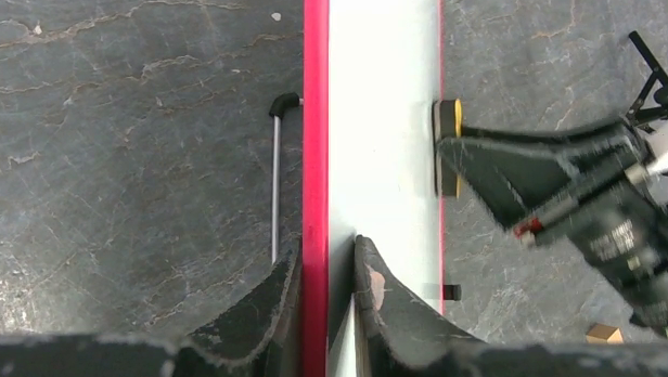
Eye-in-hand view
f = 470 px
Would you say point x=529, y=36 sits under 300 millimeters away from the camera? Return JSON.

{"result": false}

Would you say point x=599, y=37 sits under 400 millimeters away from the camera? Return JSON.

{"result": false}

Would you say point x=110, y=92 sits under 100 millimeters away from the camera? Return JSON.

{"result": false}

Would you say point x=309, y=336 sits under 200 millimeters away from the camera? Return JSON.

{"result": true}

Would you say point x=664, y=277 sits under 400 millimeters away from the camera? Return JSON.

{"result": true}

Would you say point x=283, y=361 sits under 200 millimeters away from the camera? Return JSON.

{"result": true}

